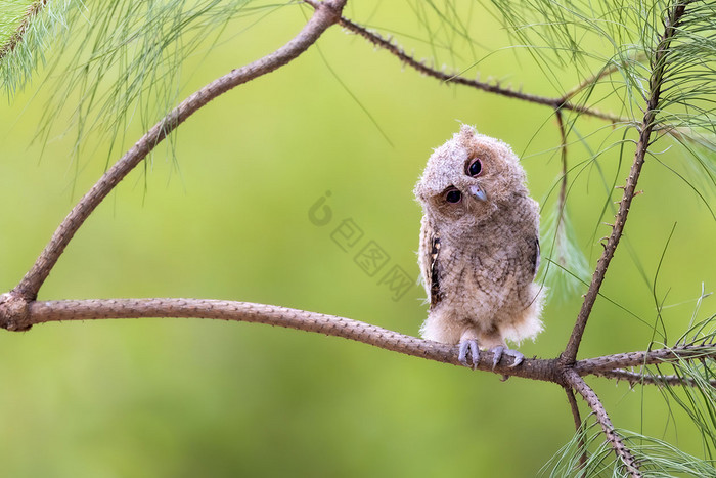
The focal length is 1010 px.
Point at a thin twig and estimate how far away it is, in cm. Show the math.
Position in the image: (474, 82)
Opposite edges: (341, 25), (629, 121)
Size in the image = sqrt((629 - 341)^2 + (121 - 25)^2) = 304 px
Real size: about 24.1 cm
Distance from the camera = focal length * real size / size in the image = 1010 * 24.1 / 304 = 80.1 cm
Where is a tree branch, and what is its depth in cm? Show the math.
Position in the image: (274, 318)
Opposite edges: (4, 294), (552, 363)
Size in the image = sqrt((552 - 4)^2 + (363 - 294)^2) = 552 px
Real size: about 38.2 cm
Distance from the camera = focal length * real size / size in the image = 1010 * 38.2 / 552 = 69.9 cm
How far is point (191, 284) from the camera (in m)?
1.030
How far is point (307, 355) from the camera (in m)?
1.034
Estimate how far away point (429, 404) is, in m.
1.037
